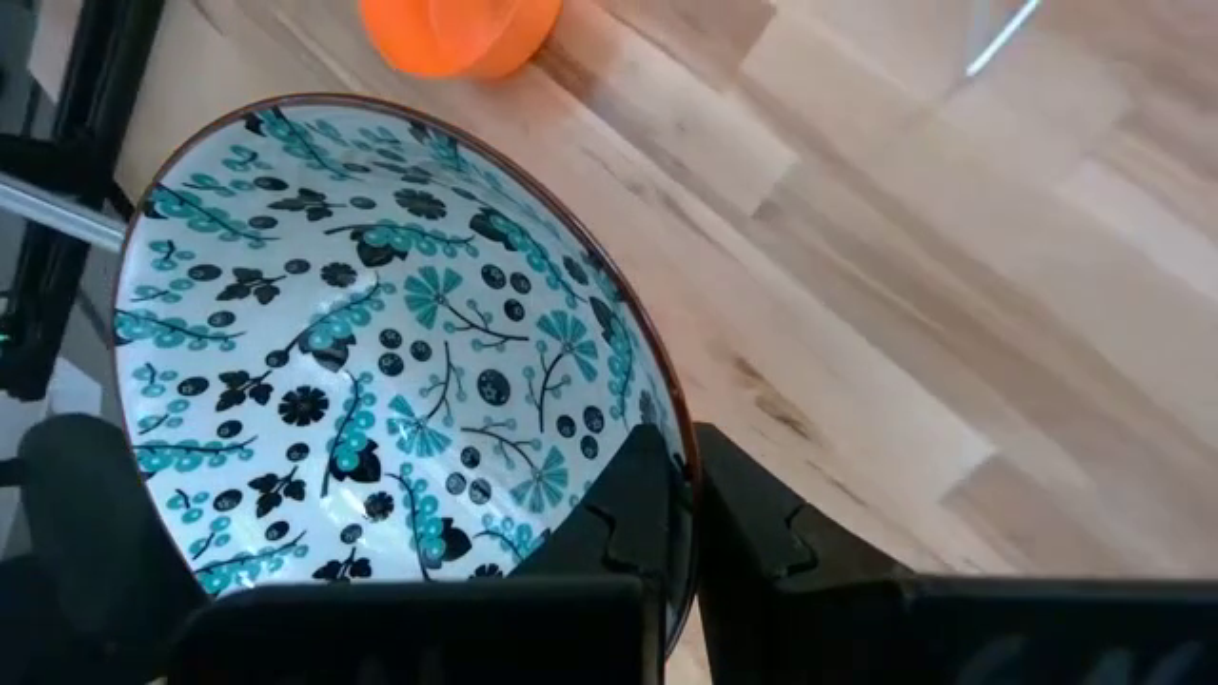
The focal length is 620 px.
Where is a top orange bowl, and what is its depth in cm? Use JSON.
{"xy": [442, 39], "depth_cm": 36.5}
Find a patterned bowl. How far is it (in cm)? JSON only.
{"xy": [394, 370], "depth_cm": 15.0}
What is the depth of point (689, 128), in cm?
30.5
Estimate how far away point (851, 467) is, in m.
0.282
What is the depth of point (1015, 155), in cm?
24.2
